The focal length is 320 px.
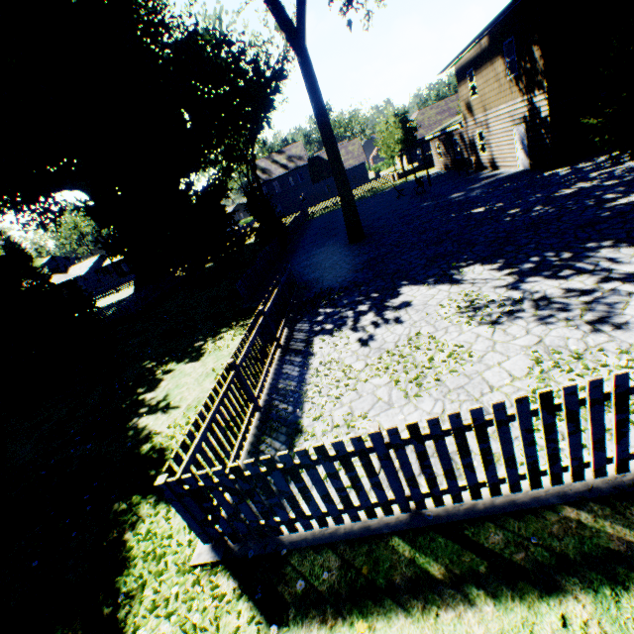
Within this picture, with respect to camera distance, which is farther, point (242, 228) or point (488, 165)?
point (242, 228)

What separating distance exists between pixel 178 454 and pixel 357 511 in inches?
90.4

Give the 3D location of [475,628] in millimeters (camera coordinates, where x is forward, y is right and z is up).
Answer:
(2578, 1293, -2534)

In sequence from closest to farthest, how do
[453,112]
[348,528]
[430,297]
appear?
[348,528]
[430,297]
[453,112]

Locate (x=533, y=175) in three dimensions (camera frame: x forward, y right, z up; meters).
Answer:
(15.34, 10.47, 6.83)

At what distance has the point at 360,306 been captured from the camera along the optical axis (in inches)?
362

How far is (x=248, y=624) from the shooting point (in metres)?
3.18

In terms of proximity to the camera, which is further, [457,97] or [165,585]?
[457,97]

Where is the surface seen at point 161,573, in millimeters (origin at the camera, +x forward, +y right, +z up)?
(4027, -1970, -3253)

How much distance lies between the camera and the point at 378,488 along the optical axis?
11.1ft

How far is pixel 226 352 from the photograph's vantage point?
10008mm

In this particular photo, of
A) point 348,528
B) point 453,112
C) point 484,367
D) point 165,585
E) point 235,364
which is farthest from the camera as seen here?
point 453,112

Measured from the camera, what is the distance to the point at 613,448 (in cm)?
297

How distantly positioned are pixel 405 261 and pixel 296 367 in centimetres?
614

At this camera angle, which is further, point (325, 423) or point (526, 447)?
point (325, 423)

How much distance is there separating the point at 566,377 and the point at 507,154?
19169mm

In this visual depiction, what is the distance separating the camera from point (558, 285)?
6.39 metres

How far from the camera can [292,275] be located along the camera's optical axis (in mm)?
12570

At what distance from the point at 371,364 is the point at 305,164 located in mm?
58052

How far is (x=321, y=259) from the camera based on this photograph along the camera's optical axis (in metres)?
16.6

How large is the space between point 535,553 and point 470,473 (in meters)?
0.78

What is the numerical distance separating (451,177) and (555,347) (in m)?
23.8

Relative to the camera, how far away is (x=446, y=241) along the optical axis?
37.8 ft
